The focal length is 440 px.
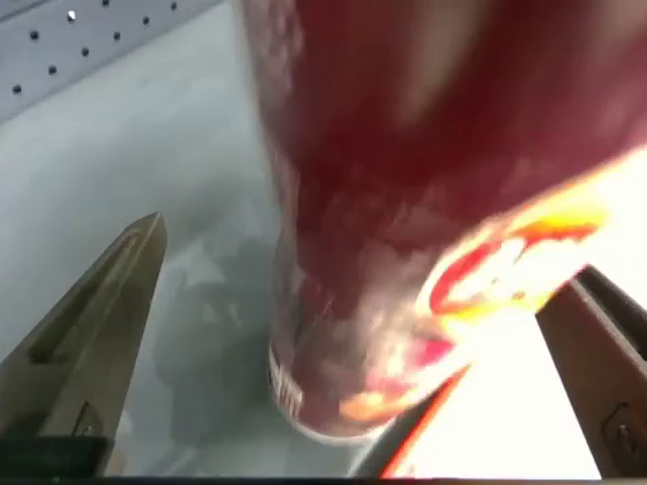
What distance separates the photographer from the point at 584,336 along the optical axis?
3.65 inches

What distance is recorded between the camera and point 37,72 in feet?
0.876

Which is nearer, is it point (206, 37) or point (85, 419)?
point (85, 419)

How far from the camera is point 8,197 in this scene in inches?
9.35

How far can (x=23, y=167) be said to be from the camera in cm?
24.9

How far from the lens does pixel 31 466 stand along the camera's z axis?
5.8cm

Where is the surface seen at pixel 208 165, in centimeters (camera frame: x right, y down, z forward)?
(-6.9, -4.6, 25.9)

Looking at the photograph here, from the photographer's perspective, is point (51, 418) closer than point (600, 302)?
Yes

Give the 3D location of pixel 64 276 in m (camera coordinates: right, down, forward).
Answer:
(-0.130, 0.017, 0.214)

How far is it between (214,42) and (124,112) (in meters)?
0.093

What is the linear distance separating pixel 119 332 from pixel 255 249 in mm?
142

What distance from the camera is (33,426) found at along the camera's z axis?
2.47 inches

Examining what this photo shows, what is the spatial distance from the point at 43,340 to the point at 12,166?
0.742 feet

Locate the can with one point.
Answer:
(415, 202)

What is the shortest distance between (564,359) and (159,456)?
15.5 cm

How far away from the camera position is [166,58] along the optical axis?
1.011ft

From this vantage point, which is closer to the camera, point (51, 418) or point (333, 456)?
point (51, 418)

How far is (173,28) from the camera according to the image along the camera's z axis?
12.99 inches
